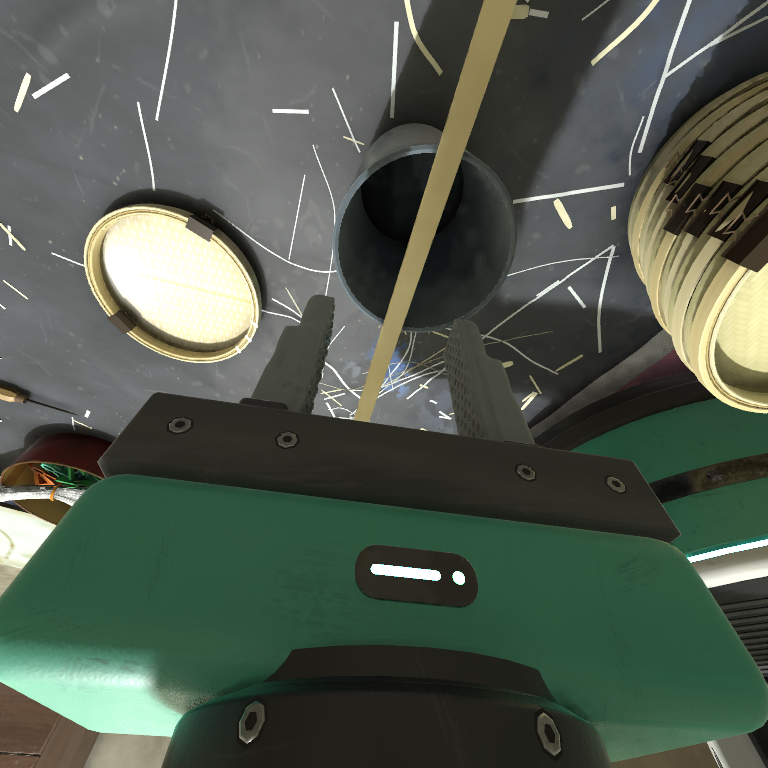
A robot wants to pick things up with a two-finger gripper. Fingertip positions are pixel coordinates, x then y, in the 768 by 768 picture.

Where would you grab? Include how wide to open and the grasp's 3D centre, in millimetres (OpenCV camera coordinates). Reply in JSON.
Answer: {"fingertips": [[96, 210], [124, 235]], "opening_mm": 31, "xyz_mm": [-292, -172, 385]}

